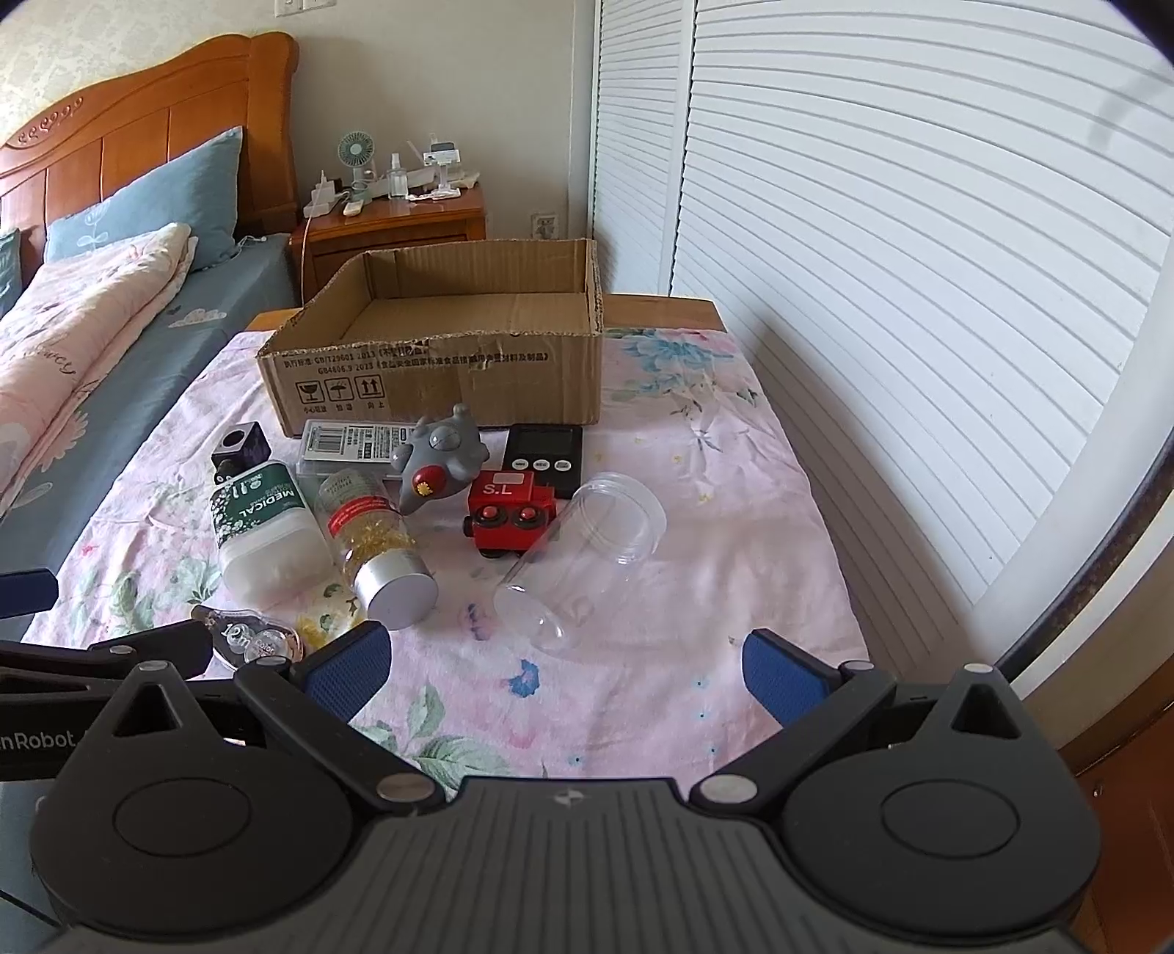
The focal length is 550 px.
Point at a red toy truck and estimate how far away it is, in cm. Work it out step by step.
Pixel: (511, 511)
Edge pixels: (470, 513), (555, 516)
Apparent size = √((555 - 470)² + (516 - 513)²) = 85 px
Actual size ≈ 4.8 cm
Depth = focal length × actual size / apparent size = 550 × 4.8 / 85 = 31.1 cm
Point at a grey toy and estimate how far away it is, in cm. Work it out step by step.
Pixel: (442, 455)
Edge pixels: (396, 474), (479, 438)
Apparent size = √((479 - 396)² + (474 - 438)²) = 90 px
Actual size ≈ 5.3 cm
Depth = focal length × actual size / apparent size = 550 × 5.3 / 90 = 32.4 cm
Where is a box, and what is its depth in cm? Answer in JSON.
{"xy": [385, 365], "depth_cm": 35.7}
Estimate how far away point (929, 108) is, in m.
0.276
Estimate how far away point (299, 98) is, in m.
1.080
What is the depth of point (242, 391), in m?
0.458
